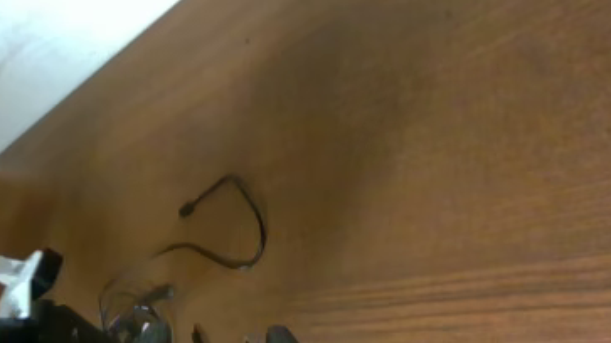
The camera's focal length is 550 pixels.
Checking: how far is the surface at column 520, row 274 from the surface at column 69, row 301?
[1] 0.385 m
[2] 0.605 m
[2] 0.605 m
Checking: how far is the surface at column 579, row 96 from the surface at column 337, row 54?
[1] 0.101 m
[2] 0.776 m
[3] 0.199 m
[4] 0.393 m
[3] 0.199 m
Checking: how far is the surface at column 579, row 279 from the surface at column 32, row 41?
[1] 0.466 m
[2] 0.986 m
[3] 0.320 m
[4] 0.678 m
[4] 0.678 m
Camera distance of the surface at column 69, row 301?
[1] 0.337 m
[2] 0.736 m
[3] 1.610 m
[2] 0.736 m
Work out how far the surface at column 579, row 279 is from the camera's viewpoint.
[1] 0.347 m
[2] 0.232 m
[1] 0.347 m
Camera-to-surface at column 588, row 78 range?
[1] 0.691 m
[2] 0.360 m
[2] 0.360 m
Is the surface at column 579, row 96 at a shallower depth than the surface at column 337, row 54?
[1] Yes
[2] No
[1] Yes
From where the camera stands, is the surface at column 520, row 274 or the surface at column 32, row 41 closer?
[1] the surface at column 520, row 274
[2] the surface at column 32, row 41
[1] the surface at column 520, row 274
